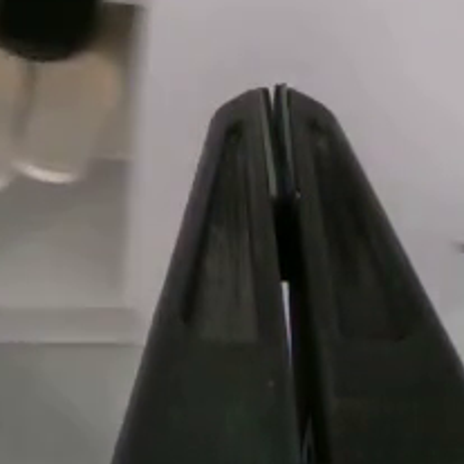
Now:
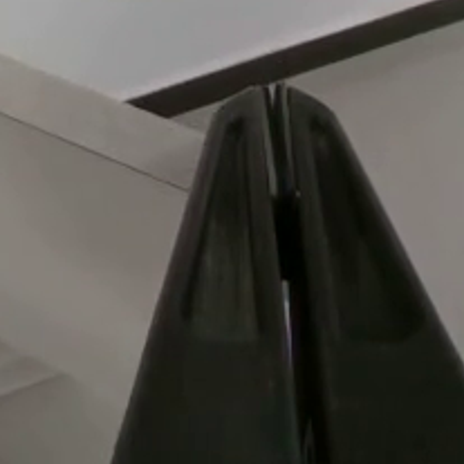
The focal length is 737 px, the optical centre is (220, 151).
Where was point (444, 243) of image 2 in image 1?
out of view
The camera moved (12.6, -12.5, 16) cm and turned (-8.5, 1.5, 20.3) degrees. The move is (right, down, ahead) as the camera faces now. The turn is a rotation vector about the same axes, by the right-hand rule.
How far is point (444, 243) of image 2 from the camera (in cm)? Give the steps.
In image 1: out of view, so can't triangulate
Estimated depth: about 89.9 cm
